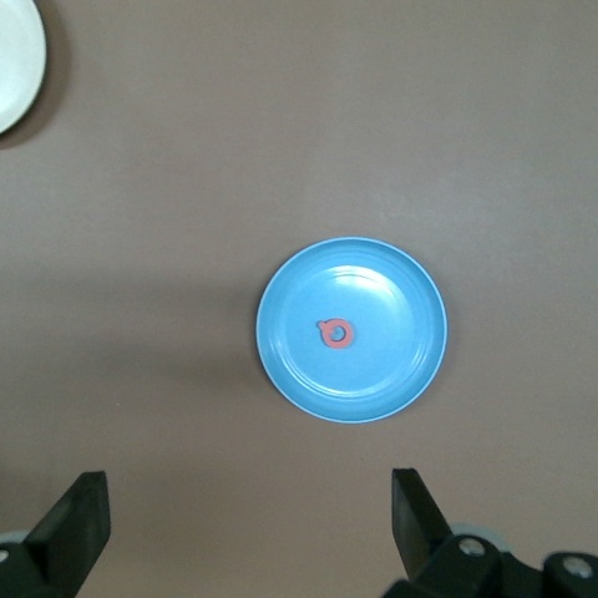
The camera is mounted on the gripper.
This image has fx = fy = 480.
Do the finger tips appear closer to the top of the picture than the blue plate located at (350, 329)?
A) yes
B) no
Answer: B
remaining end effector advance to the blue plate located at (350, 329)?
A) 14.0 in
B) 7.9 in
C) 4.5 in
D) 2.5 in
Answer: A
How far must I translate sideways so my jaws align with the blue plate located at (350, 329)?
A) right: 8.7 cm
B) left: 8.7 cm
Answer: A
